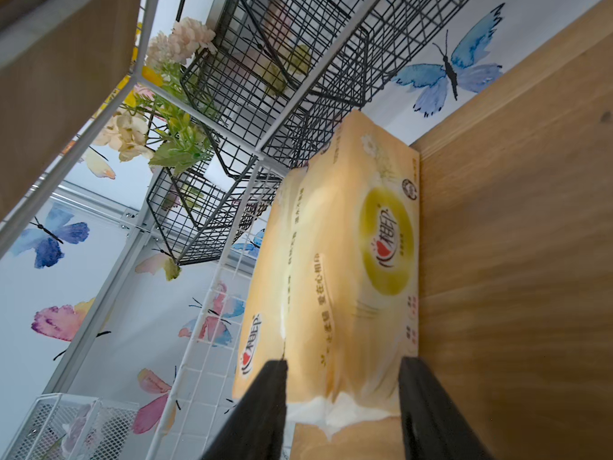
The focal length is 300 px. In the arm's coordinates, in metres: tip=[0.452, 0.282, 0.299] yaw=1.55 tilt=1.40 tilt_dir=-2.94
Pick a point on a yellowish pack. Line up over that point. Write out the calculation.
Yellowish pack: pixel (331, 306)
Spot straight below the gripper: (367, 389)
Error right in the image: about -0.001 m
Error up in the image: about 0.024 m
Image right, in the arm's axes = (cos(yaw), sin(yaw)) = (cos(1.55), sin(1.55)) = (0.021, 1.000)
Image up, in the arm's axes = (-sin(yaw), cos(yaw)) = (-1.000, 0.021)
Move = error right * image right + error up * image up = -0.001 * (0.021, 1.000) + 0.024 * (-1.000, 0.021) = (-0.024, 0.000) m
Target = tip + move = (0.452, 0.282) + (-0.024, 0.000) = (0.428, 0.282) m
Length of the move = sqrt((-0.024)^2 + 0.000^2) = 0.024 m
Lined up already (within 0.02 m)? 0.024 >= 0.02, so no
